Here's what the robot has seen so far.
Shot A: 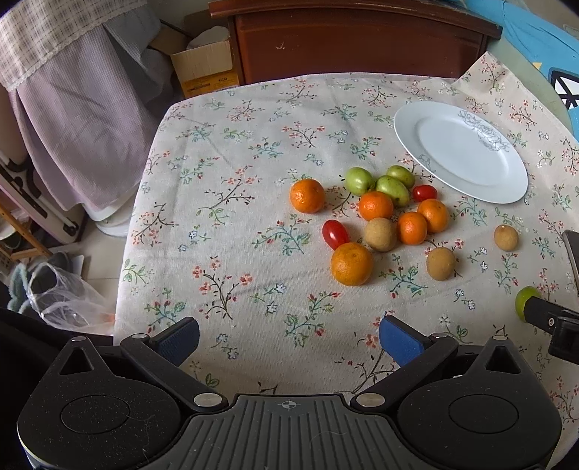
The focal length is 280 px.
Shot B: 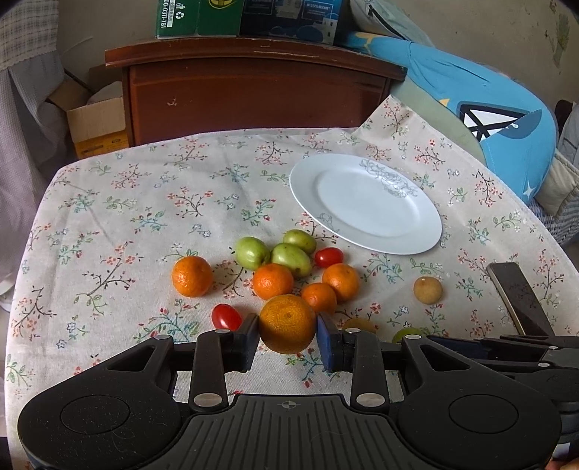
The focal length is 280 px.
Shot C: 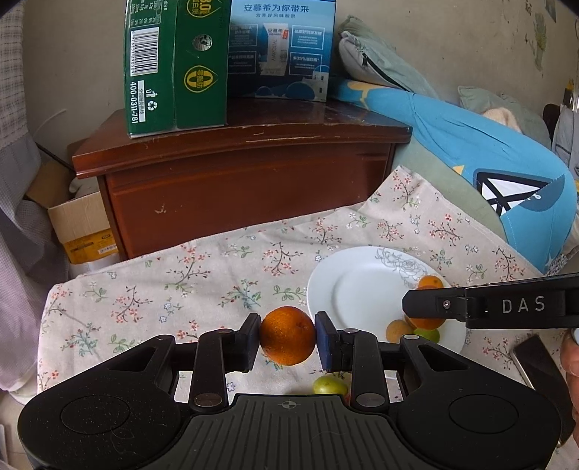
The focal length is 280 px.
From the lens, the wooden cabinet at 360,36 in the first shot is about 353 mm away.
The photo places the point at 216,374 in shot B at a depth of 71 mm.
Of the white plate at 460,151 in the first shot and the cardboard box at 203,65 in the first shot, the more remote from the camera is the cardboard box.
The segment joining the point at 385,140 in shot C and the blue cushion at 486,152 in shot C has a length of 163 mm.
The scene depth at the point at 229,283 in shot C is 332 mm.
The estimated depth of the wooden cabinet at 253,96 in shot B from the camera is 391 mm.
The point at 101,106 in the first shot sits 414 mm from the camera.
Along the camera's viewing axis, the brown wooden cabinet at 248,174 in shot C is 358 mm out.
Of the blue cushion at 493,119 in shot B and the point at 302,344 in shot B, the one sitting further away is the blue cushion at 493,119 in shot B.
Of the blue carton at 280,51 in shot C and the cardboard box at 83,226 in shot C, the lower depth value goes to the cardboard box.
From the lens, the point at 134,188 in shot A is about 575 mm away.
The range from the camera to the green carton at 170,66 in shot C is 233 mm.
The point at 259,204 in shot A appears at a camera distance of 277 mm.
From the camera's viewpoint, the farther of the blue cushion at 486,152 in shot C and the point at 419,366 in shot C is the blue cushion at 486,152 in shot C.
